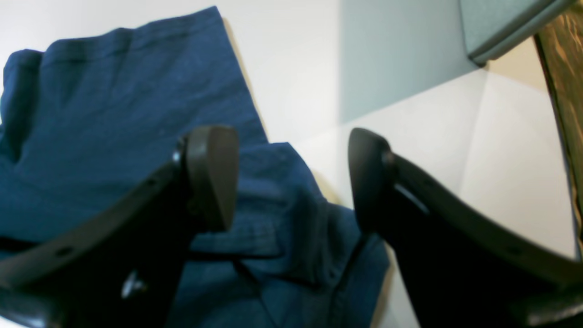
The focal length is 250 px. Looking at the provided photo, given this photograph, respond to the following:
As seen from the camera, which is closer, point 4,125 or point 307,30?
point 4,125

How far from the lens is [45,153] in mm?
152

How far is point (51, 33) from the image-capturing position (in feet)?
0.57

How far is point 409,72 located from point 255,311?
0.23 metres

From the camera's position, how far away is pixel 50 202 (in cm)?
14.6

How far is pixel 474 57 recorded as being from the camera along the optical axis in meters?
0.23

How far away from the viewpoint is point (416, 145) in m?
0.21

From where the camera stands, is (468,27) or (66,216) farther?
(468,27)

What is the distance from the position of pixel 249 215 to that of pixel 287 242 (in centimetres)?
3.0

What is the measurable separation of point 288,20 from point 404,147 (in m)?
0.15

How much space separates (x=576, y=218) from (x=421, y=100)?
6.96 inches

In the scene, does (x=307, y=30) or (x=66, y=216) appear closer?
(x=66, y=216)

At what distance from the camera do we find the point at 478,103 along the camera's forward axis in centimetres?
22.9

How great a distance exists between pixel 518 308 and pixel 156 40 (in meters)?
0.23

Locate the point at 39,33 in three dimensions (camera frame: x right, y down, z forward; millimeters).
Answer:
(-179, -93, 173)

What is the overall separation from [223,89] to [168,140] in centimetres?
5.4

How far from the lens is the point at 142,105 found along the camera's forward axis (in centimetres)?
17.1

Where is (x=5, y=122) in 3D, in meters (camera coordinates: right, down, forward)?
(-0.178, -0.026, 0.151)

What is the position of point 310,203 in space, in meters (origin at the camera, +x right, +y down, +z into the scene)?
(0.012, 0.026, 0.168)

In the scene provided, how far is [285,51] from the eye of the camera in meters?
0.21

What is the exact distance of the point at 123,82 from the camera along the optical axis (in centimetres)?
17.3
